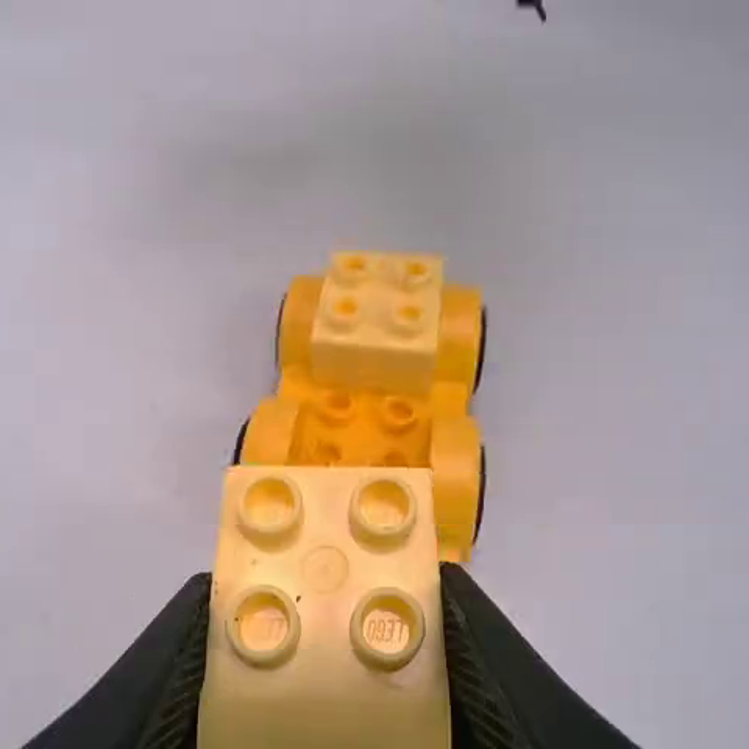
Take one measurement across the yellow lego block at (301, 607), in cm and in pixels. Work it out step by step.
True span ≈ 3.1 cm
Edges: (211, 607), (439, 607)
Span in pixels = 439 - 211 = 228 px
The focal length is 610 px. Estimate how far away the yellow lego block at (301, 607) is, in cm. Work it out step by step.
Depth = focal length · true span / span in pixels = 610 · 3.1 / 228 = 8.3 cm
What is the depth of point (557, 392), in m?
0.191
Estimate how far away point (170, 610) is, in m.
0.078
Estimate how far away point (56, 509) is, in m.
0.171
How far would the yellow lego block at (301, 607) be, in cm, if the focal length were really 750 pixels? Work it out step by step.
Depth = focal length · true span / span in pixels = 750 · 3.1 / 228 = 10.2 cm
